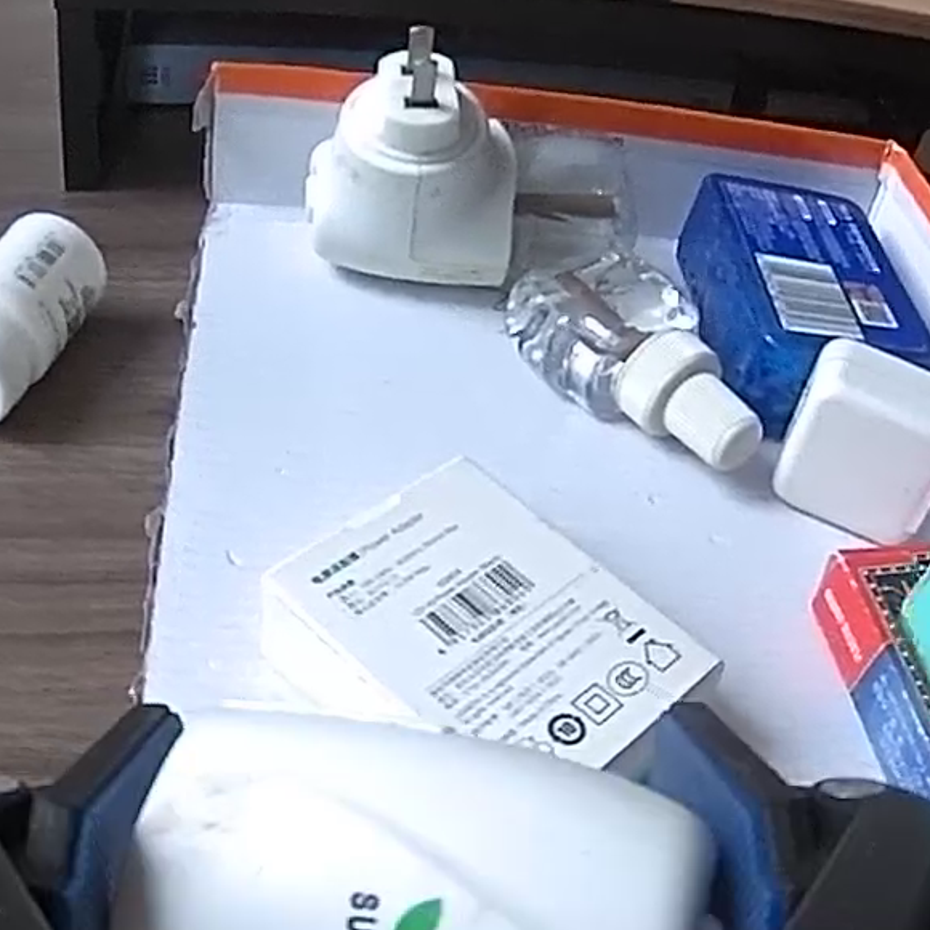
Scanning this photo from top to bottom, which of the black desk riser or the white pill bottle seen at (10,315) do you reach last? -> The white pill bottle.
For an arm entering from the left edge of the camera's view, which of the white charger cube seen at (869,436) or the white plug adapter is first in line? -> The white plug adapter.
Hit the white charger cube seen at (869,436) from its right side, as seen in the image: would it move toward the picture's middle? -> Yes.
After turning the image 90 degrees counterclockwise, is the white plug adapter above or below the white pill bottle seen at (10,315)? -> Above.
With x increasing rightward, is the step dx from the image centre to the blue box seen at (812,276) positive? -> Yes.
